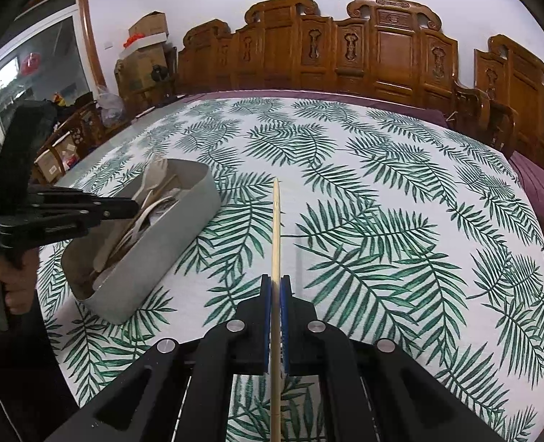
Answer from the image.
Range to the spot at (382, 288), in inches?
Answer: 6.8 in
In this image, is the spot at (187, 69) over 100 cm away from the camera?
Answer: yes
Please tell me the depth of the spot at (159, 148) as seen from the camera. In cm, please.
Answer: 47.1 cm
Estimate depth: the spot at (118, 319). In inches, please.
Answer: 6.6 in
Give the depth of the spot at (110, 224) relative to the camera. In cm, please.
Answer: 24.1 cm
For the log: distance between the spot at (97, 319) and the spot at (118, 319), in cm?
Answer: 4.8 cm
